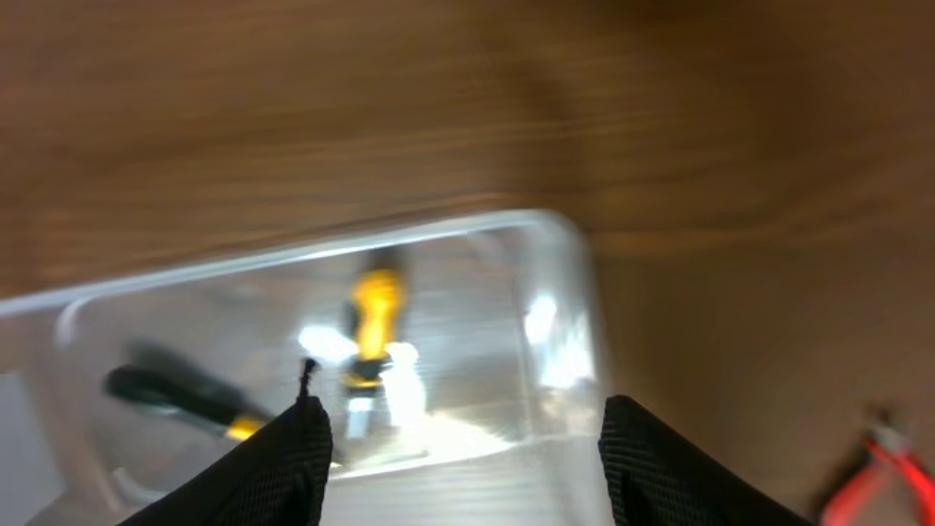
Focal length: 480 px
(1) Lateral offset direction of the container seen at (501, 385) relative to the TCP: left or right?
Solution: right
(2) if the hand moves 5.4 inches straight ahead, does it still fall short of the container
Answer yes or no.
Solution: yes
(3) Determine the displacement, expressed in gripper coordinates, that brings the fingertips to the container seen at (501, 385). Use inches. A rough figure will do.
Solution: right 1 inch, down 5 inches, forward 7 inches
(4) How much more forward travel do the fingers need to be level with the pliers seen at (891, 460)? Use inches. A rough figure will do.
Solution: 7 inches
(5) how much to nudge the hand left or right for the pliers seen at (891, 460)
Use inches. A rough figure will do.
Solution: right 12 inches
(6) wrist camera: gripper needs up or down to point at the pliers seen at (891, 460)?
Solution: down
